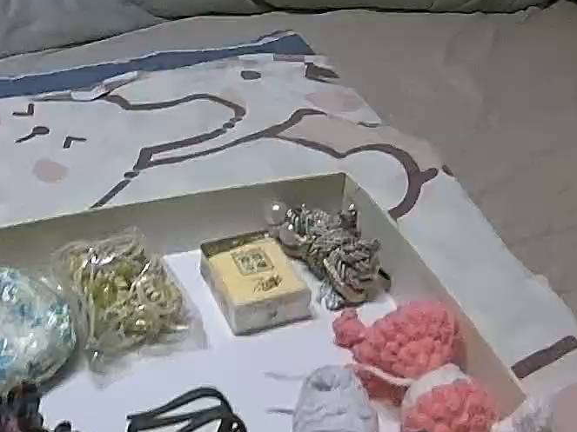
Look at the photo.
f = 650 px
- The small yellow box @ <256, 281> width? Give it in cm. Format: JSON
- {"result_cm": 6}
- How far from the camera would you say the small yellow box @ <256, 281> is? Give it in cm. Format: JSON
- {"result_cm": 42}
